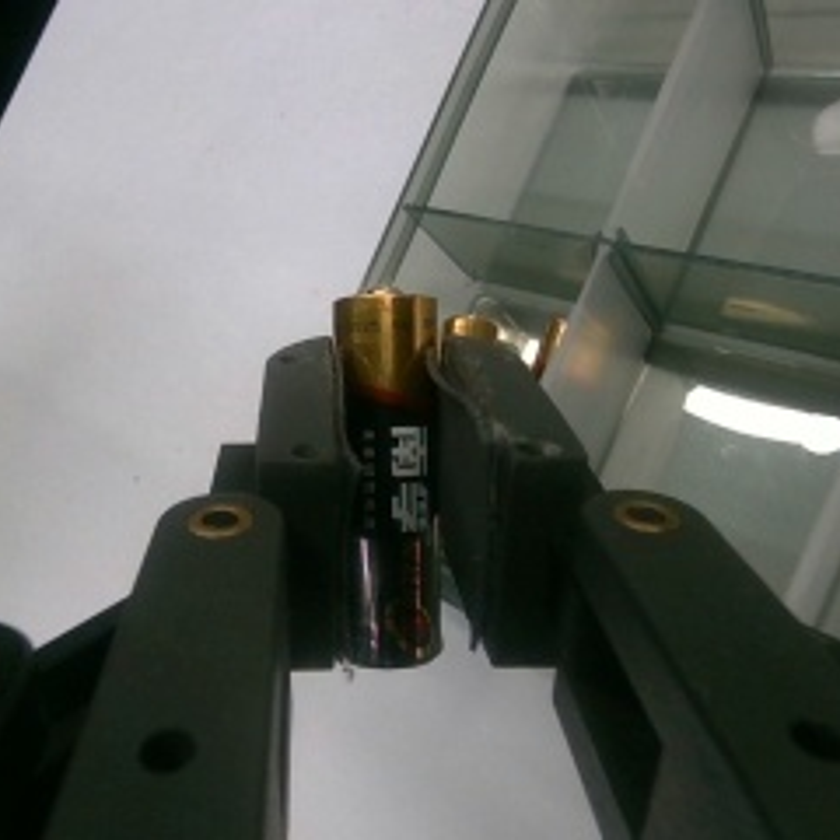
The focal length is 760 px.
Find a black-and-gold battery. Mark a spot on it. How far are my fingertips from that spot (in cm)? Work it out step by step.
Where the fingertips would meet: pixel (391, 463), depth ~ 11.2 cm
Black-and-gold battery: pixel (379, 320), depth ~ 9.5 cm
Ahead = object depth - fingertip depth = 9.5 - 11.2 = -1.7 cm
Right of the fingertips ~ -0.3 cm
Down from the fingertips ~ -1.9 cm
Straight-line distance = sqrt(ahead**2 + right**2 + down**2) = sqrt((-1.7)**2 + (-0.3)**2 + (-1.9)**2) = 2.6 cm
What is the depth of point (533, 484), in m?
0.08
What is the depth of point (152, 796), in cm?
4.5
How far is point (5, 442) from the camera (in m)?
0.30
